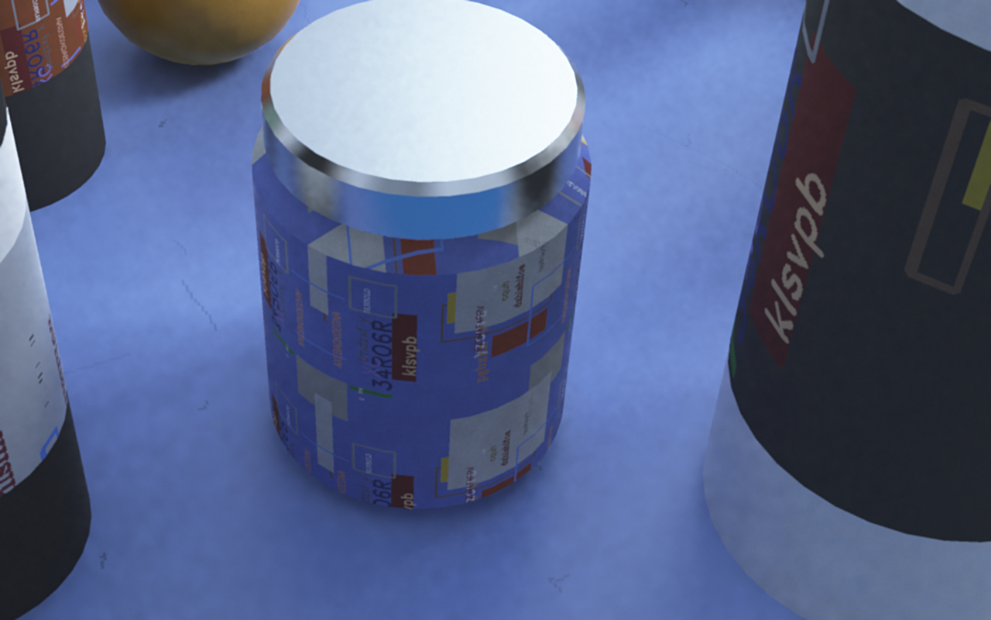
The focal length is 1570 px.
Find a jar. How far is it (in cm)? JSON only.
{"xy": [420, 246], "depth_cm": 30.9}
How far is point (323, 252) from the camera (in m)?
0.312
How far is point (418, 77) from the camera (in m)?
0.322
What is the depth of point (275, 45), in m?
0.497
